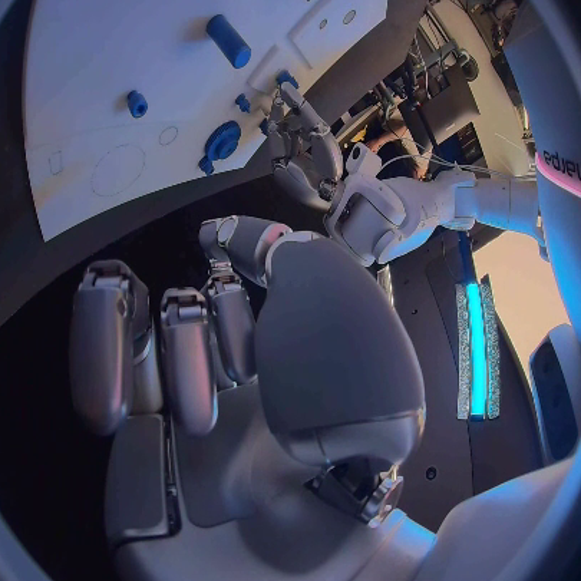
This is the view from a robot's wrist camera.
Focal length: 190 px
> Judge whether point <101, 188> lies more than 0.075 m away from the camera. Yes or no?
Yes
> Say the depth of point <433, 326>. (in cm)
160.1 cm from the camera.
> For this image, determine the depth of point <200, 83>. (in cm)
12.3 cm, roughly.
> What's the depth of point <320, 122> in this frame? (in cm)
21.0 cm.
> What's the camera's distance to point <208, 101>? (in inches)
Approximately 6.1 in.
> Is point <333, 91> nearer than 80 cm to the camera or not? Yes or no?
Yes
